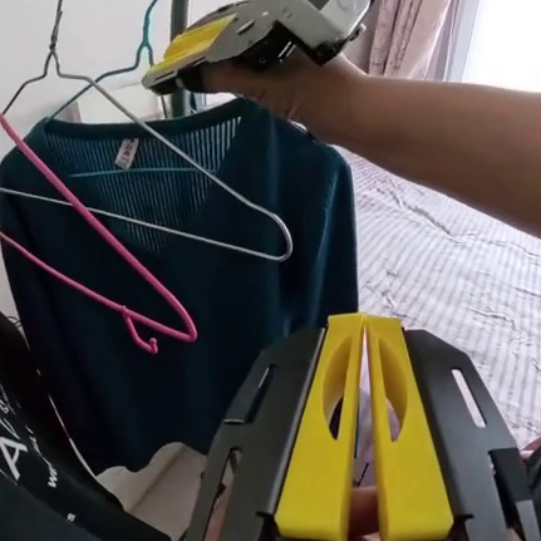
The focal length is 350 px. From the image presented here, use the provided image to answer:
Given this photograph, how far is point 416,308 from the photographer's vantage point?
48.19 inches

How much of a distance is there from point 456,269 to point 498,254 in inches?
13.61

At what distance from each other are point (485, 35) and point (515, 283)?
2147 millimetres

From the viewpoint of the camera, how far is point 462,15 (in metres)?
2.091

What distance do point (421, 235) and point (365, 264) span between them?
17.77 inches

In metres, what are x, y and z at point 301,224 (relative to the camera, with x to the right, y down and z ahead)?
(0.040, -0.063, 0.473)

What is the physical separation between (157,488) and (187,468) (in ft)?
0.529

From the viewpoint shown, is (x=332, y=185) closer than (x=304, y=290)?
Yes

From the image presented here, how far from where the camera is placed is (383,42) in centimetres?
223.7

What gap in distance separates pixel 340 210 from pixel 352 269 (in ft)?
0.310

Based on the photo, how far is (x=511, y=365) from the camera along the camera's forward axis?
0.968m

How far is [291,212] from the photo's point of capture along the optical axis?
1.536 ft

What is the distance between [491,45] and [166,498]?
356.1 centimetres

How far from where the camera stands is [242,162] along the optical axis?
1.415ft

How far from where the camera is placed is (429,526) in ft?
0.167

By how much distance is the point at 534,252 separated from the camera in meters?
1.567

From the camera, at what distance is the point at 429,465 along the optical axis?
0.062 meters

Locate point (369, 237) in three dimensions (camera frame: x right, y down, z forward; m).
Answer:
(0.462, -0.162, 1.633)

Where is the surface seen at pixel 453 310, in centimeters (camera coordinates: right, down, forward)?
(69.1, 14.2, 121.5)
